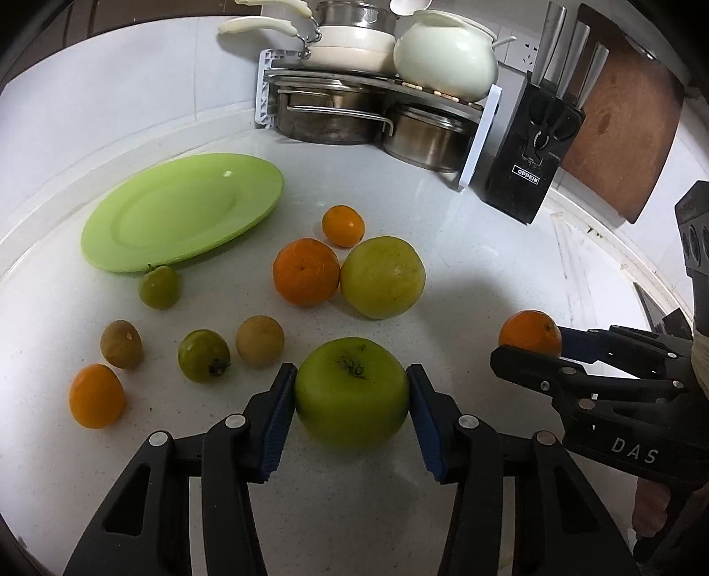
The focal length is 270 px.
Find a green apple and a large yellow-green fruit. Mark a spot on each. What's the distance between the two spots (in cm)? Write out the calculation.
Green apple: pixel (350, 395), depth ≈ 9.2 cm
Large yellow-green fruit: pixel (382, 277), depth ≈ 14.7 cm
Gap in the image plane ≈ 4.9 cm
Depth gap = 14.7 - 9.2 = 5.5 cm
Total distance = sqrt(gap in the image plane^2 + depth gap^2) = sqrt(4.9^2 + 5.5^2) = 7.4 cm
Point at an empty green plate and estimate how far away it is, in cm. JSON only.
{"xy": [177, 213], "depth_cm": 21.8}
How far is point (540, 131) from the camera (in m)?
0.24
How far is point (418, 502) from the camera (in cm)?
10.5
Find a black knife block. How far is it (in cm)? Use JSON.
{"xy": [527, 169], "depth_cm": 28.9}
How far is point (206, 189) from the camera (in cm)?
25.1
